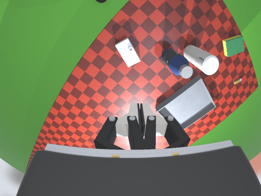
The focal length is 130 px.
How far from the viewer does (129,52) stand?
0.367 meters

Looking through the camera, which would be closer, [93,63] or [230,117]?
[93,63]

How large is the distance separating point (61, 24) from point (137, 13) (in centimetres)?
85.5

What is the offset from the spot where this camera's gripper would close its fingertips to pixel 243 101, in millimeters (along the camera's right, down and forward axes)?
(574, 5, 388)

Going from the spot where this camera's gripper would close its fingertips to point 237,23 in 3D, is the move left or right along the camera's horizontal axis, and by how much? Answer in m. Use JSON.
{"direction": "right", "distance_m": 1.012}

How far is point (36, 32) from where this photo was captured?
33.80 inches

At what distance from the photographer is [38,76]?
1087 millimetres

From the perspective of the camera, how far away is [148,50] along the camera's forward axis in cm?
39.2

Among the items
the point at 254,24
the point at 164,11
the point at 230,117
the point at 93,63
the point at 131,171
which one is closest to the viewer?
the point at 131,171

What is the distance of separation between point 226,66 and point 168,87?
257 mm

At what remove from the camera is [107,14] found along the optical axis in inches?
33.41

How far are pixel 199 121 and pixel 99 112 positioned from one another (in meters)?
0.451

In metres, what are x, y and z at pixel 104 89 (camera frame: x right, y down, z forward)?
(-0.092, -0.028, 0.462)

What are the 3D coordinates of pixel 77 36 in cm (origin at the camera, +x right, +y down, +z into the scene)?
(-42.0, -49.2, 92.5)

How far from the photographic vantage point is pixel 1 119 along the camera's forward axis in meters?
1.391

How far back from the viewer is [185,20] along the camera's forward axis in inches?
13.28

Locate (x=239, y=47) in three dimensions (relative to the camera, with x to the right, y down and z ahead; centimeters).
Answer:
(40.2, -18.4, 35.0)

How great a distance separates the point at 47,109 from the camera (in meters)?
1.300

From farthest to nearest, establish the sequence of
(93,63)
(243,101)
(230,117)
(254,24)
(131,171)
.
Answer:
(230,117)
(254,24)
(243,101)
(93,63)
(131,171)

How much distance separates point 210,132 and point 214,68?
5.510 ft

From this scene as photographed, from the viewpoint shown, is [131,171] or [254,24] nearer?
[131,171]

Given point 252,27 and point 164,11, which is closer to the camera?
point 164,11

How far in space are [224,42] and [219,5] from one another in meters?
0.130

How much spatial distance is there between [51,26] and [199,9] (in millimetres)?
1065

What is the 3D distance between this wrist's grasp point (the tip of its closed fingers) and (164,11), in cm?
34.5

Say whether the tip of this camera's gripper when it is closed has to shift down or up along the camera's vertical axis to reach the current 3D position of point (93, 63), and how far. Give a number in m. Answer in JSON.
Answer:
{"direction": "up", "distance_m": 0.123}

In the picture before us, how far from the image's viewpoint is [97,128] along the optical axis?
56.3cm
